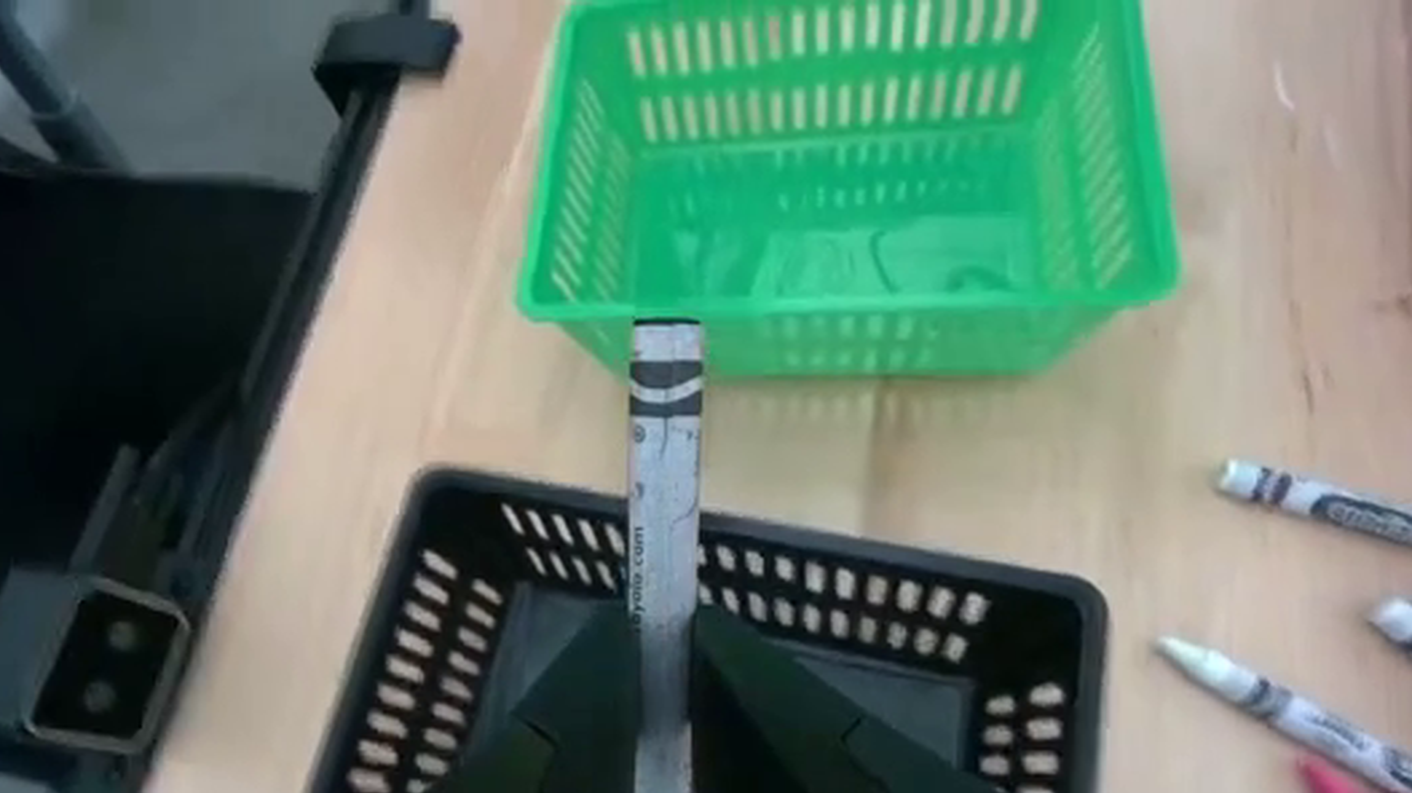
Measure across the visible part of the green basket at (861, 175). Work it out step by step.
Physical size ~ 15.2 cm
Opposite edges: (531, 188), (1166, 188)
Apparent size = 1166 - 531 = 635 px
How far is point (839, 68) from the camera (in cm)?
26.3
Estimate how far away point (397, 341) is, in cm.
29.8
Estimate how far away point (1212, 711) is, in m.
0.202
